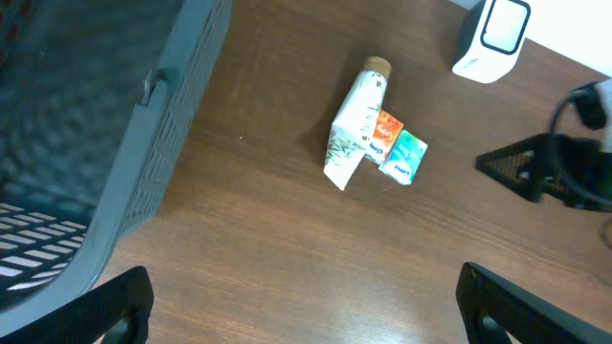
**I need the actual distance from the spot at pixel (321, 232) to the spot at pixel (45, 270), not the on-screen one. (Unit: centimetres) Return JSON.**
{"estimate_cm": 32.7}

**what is distance of the spot at pixel (378, 82) to the camera
(Unit: centimetres) Return JSON.**
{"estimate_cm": 47.9}

**What's the distance to the spot at pixel (539, 105) from the camera position? (Unit: centimetres) Return JSON.**
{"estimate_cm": 60.2}

**what is distance of the spot at pixel (321, 232) to the camera
(Unit: centimetres) Return JSON.**
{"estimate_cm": 47.8}

**Depth to the spot at pixel (444, 98), please. (Unit: centimetres) Return JSON.**
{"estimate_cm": 55.7}

**Is it the spot at pixel (328, 201) or the spot at pixel (45, 270) that's farther from the camera? Return JSON.**
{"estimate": "spot at pixel (328, 201)"}

**How far into the scene is the spot at pixel (479, 16), counting from the camera? (Unit: centimetres) Return JSON.**
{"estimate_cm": 52.1}

